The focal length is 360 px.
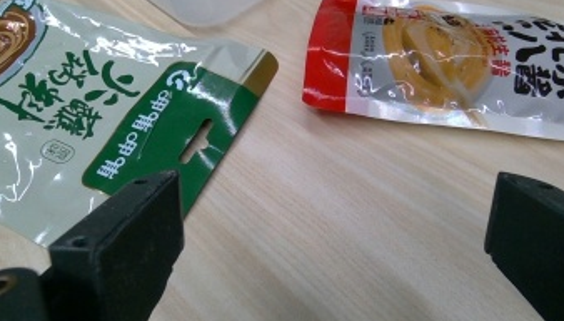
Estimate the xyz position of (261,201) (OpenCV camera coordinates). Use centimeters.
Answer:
(-0.8, 1.7, 15.0)

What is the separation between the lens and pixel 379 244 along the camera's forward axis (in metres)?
0.136

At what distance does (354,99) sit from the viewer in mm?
161

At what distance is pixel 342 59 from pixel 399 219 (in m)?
0.077

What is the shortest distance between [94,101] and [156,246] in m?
0.126

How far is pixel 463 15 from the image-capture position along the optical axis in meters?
0.191

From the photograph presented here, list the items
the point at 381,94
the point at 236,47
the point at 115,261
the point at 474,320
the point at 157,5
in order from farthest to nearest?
the point at 157,5, the point at 236,47, the point at 381,94, the point at 474,320, the point at 115,261

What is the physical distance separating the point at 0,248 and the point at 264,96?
0.415 feet

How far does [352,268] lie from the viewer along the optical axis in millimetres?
133

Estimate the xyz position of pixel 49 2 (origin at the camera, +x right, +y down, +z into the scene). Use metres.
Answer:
(-0.124, -0.084, 0.196)

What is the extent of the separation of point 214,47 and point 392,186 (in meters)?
0.113

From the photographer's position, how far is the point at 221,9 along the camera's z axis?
0.208 m

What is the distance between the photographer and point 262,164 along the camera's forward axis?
159 millimetres

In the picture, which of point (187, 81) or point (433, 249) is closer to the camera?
point (433, 249)

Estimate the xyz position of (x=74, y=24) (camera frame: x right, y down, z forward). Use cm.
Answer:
(-10.9, -7.2, 19.4)

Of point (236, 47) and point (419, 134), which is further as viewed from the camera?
point (236, 47)

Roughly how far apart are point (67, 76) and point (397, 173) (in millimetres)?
165

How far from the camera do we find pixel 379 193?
148 millimetres

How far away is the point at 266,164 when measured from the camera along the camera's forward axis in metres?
0.159

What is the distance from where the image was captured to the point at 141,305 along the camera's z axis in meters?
0.072

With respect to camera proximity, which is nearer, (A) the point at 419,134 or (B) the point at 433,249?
(B) the point at 433,249

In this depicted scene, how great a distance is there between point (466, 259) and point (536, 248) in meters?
0.060

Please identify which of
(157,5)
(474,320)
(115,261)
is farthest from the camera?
(157,5)
